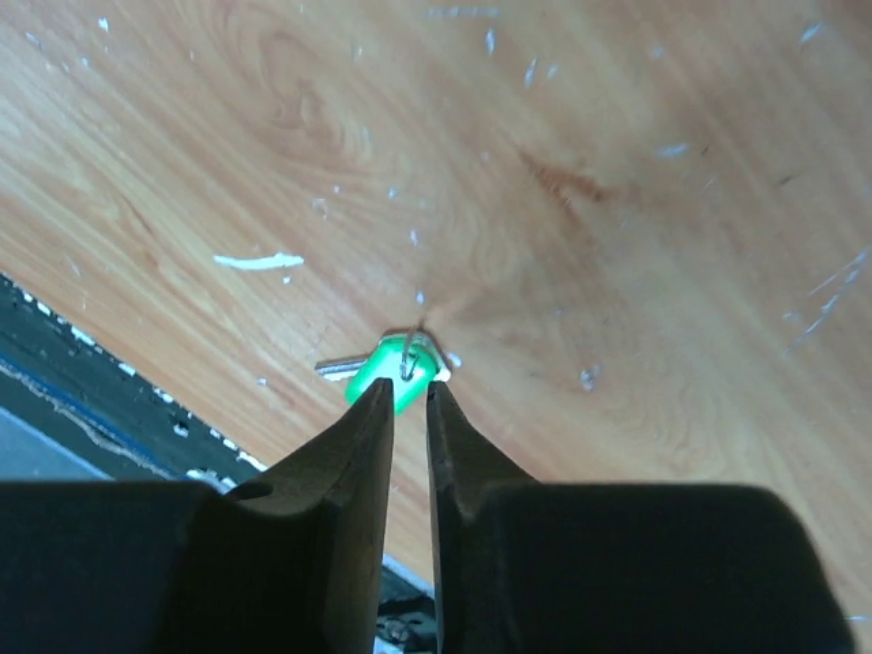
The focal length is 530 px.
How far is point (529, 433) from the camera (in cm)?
18.9
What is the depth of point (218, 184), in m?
0.16
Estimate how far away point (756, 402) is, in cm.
15.2
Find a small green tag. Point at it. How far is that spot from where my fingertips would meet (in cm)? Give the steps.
Where the fingertips would meet: at (408, 393), depth: about 14.9 cm
Small green tag: at (386, 360), depth: about 17.7 cm
Forward = object depth - fingertip depth = 17.7 - 14.9 = 2.8 cm
Right of the fingertips: about -0.9 cm
Down from the fingertips: about -0.7 cm
Distance = sqrt(forward^2 + right^2 + down^2) = sqrt(2.8^2 + (-0.9)^2 + (-0.7)^2) = 3.0 cm
